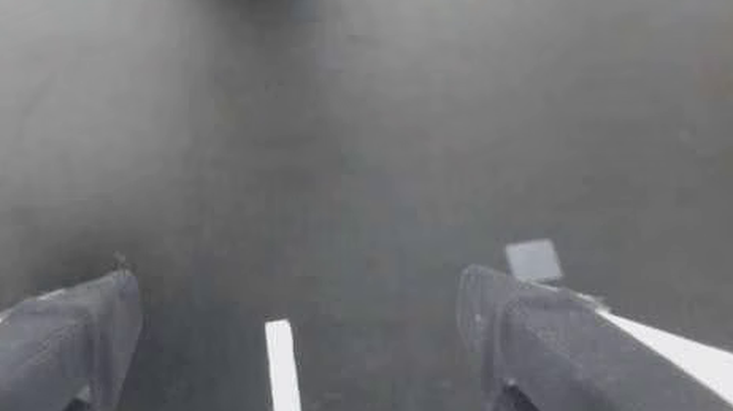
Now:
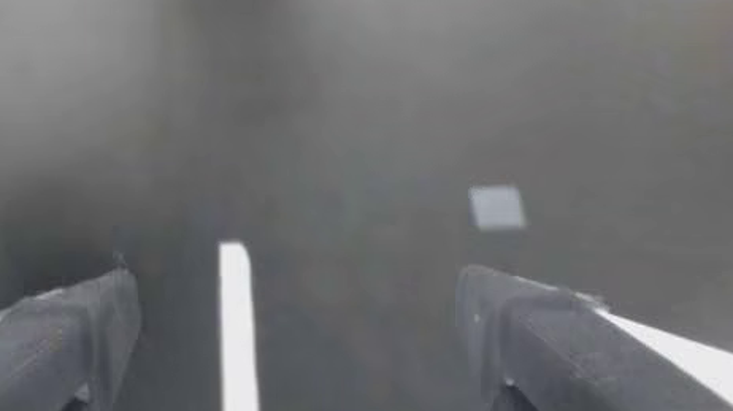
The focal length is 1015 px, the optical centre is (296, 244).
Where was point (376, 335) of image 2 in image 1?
[421, 398]
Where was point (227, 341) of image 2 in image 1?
out of view
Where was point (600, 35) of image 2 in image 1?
[626, 78]
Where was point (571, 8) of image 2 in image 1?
[595, 53]
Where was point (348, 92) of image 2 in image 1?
[379, 157]
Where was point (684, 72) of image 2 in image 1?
[713, 107]
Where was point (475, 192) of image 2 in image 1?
[510, 248]
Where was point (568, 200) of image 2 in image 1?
[603, 248]
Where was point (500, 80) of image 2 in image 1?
[528, 131]
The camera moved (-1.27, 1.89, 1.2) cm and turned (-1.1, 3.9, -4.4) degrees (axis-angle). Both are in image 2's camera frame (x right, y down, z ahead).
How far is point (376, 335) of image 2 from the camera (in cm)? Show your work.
Same point in image 1: (421, 398)
Lens distortion: small
Without the rotation = (421, 398) rotated by (1.1, -3.9, 4.4) degrees = (340, 384)
Parallax in y = 384 − 335 = 49 px
Pixels from centre = 384 − 244 = 140 px
Depth = (focal length × move down − pixels from centre × move ahead) / parallax = (1015 × 1.89 − 140 × 1.2) / 49 = (1918.35 − 168) / 49 = 1750.35 / 49 = 35.7 cm
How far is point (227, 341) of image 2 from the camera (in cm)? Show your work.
Same point in image 1: out of view, so can't triangulate
Depth ≈ 35.7 cm
